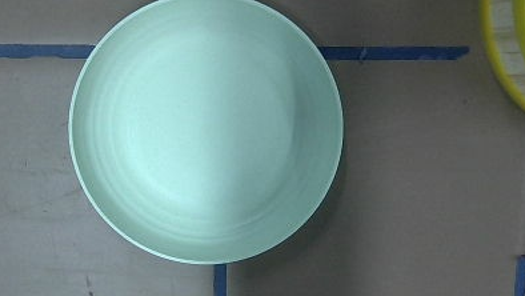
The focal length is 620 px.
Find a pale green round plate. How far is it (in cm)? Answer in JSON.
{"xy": [205, 127], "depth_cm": 47.2}
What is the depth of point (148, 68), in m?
0.463
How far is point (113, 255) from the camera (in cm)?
49.4
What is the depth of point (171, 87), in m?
0.467
